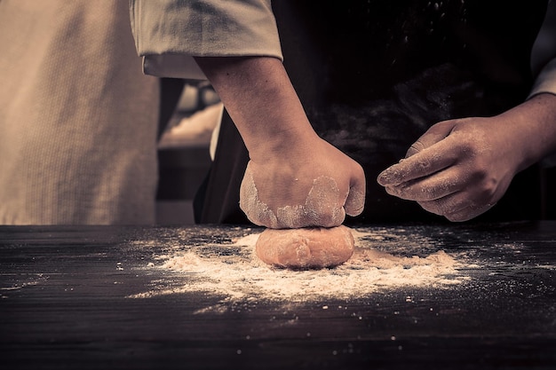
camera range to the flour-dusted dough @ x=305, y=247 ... 845 mm
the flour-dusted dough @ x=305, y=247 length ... 83 mm
